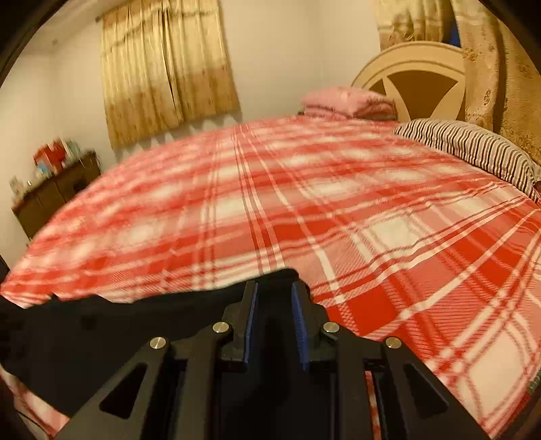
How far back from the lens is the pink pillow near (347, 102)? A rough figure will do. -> about 936 mm
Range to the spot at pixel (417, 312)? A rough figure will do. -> about 119 mm
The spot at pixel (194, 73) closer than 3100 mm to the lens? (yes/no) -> yes
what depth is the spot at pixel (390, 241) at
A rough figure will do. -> about 184 mm
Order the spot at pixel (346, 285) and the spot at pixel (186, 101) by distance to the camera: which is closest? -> the spot at pixel (346, 285)
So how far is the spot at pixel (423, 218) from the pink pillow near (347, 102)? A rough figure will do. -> about 1045 mm
